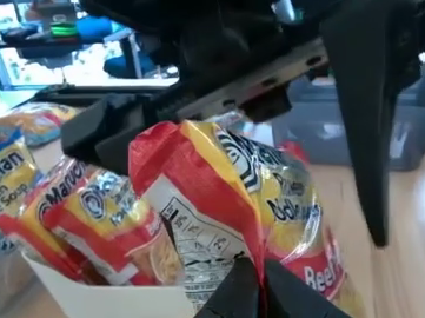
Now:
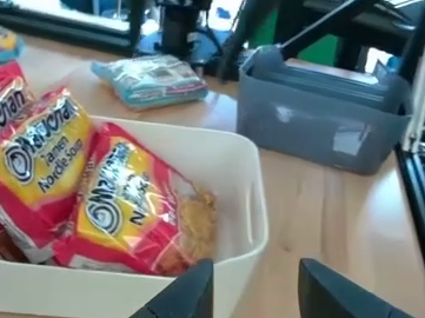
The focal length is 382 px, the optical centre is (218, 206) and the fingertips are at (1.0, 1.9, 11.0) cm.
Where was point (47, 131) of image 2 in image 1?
[114, 177]
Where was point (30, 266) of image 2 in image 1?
[110, 288]
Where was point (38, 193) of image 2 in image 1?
[110, 227]
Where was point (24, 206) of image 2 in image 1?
[101, 239]
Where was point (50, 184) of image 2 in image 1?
[120, 218]
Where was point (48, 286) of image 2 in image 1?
[127, 305]
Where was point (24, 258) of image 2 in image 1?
[105, 282]
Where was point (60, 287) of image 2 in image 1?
[137, 305]
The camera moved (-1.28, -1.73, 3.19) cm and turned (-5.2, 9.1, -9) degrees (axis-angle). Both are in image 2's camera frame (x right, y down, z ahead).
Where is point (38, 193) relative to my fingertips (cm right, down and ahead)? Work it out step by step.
In image 1: (110, 227)
Lens distortion: small
Corrected for the turn = (110, 227) rotated by (5.2, -9.1, 9) degrees = (41, 169)
Disparity in y = 169 − 193 = -24 px
Pixels from centre = 169 − 206 = -37 px
Depth = (focal length × move down − pixels from centre × move ahead) ÷ disparity = (382 × (-1.73) − (-37) × 3.19) ÷ (-24) = (-660.86 − (-118.03)) ÷ (-24) = -542.83 ÷ (-24) = 22.6 cm
Right of the camera ≈ -10.8 cm
Down from the camera ≈ -0.8 cm
From the fingertips = (right, down, depth) − fingertips = (-10.8, -0.8, 22.6) − (1.0, 1.9, 11.0) = (-11.8, -2.7, 11.6) cm
Would the fingertips close on that exact spot? no
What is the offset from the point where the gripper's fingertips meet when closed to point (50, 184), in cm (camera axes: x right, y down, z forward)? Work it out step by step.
In image 1: (120, 218)
Lens distortion: small
Corrected for the turn = (120, 218) rotated by (5.2, -9.1, 9) degrees = (54, 162)
Disparity in y = 162 − 184 = -22 px
Pixels from centre = 162 − 206 = -44 px
Depth = (focal length × move down − pixels from centre × move ahead) ÷ disparity = (382 × (-1.73) − (-44) × 3.19) ÷ (-22) = (-660.86 − (-140.36)) ÷ (-22) = -520.5 ÷ (-22) = 23.7 cm
Right of the camera = (x − centre x) × depth ÷ focal length = (50 − 218) × 23.7 ÷ 382 = -10.4 cm
Down from the camera = (y − centre y) × depth ÷ focal length = (184 − 206) × 23.7 ÷ 382 = -1.4 cm
From the fingertips = (right, down, depth) − fingertips = (-10.4, -1.4, 23.7) − (1.0, 1.9, 11.0) = (-11.4, -3.3, 12.7) cm
Would the fingertips close on that exact spot? no
